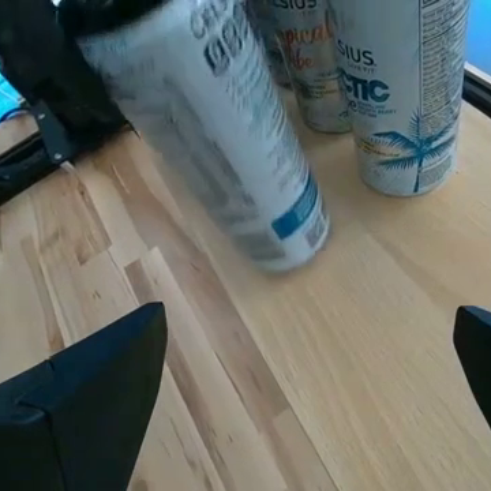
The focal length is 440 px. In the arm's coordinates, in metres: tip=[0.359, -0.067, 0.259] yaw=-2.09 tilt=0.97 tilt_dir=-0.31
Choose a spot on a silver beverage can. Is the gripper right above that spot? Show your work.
Silver beverage can: at (306, 40)
Spot straight below the gripper: (377, 421)
Error right in the picture: about -0.008 m
Error up in the picture: about 0.181 m
Picture right, in the arm's axes = (cos(yaw), sin(yaw)) = (cos(-2.09), sin(-2.09)) = (-0.496, -0.868)
Picture up, in the arm's axes = (-sin(yaw), cos(yaw)) = (0.868, -0.496)
Move = error right * picture right + error up * picture up = -0.008 * (-0.496, -0.868) + 0.181 * (0.868, -0.496) = (0.161, -0.083) m
Target = tip + move = (0.359, -0.067) + (0.161, -0.083) = (0.520, -0.150) m
Length of the move = sqrt(0.161^2 + (-0.083)^2) = 0.181 m
Lined up (within 0.02 m)? 0.181 >= 0.02, so no
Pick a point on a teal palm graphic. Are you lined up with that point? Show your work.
Teal palm graphic: at (424, 147)
Spot straight below the gripper: (377, 421)
Error right in the picture: about 0.043 m
Error up in the picture: about 0.120 m
Picture right, in the arm's axes = (cos(yaw), sin(yaw)) = (cos(-2.09), sin(-2.09)) = (-0.496, -0.868)
Picture up, in the arm's axes = (-sin(yaw), cos(yaw)) = (0.868, -0.496)
Move = error right * picture right + error up * picture up = 0.043 * (-0.496, -0.868) + 0.120 * (0.868, -0.496) = (0.083, -0.097) m
Target = tip + move = (0.359, -0.067) + (0.083, -0.097) = (0.442, -0.164) m
Length of the move = sqrt(0.083^2 + (-0.097)^2) = 0.128 m
Lined up (within 0.02 m)? 0.128 >= 0.02, so no
